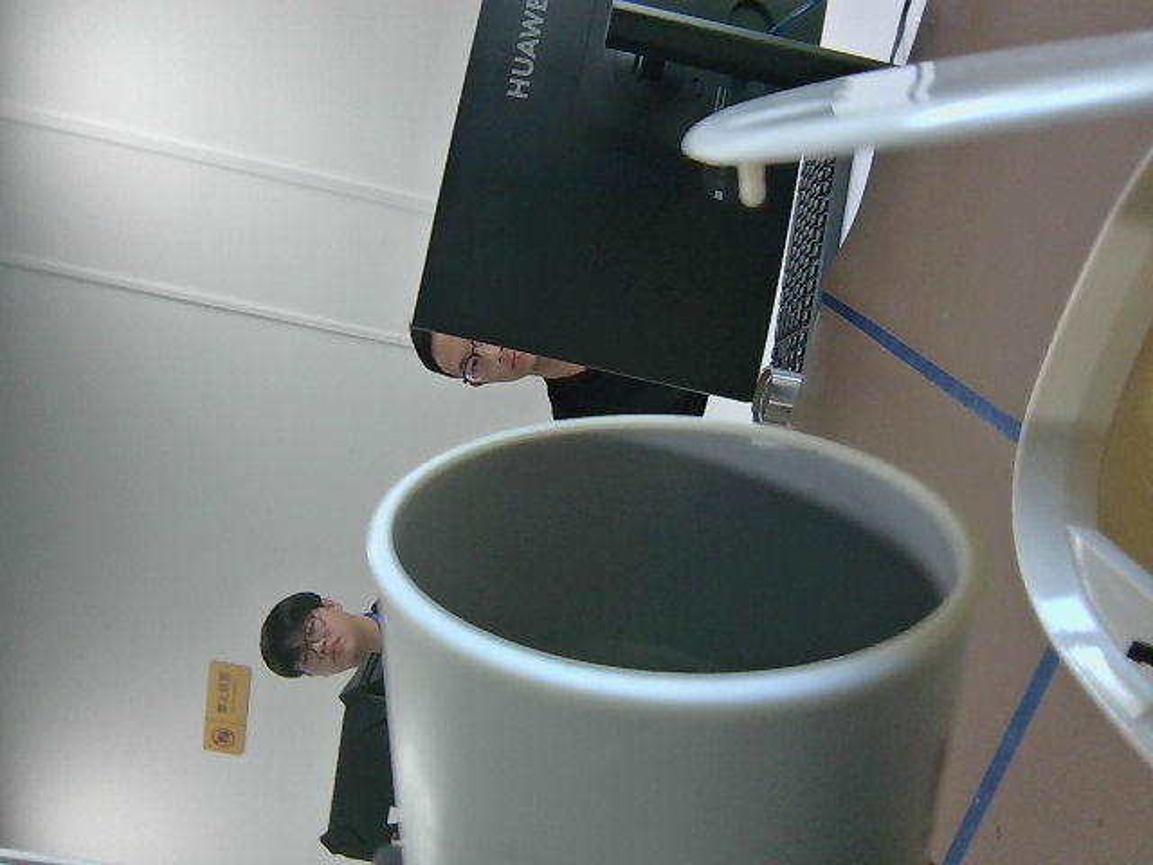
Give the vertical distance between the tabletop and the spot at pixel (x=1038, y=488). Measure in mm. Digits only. 134
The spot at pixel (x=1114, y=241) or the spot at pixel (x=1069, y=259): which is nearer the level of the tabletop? spot at pixel (x=1069, y=259)
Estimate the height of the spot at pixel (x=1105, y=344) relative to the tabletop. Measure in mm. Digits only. 129
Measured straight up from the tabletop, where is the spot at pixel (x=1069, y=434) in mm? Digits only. 130
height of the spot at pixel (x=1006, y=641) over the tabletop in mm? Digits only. 0
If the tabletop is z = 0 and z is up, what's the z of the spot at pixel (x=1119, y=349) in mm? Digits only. 126
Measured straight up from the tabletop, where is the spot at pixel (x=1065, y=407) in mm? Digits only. 132
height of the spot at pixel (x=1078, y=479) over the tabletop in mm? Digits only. 127
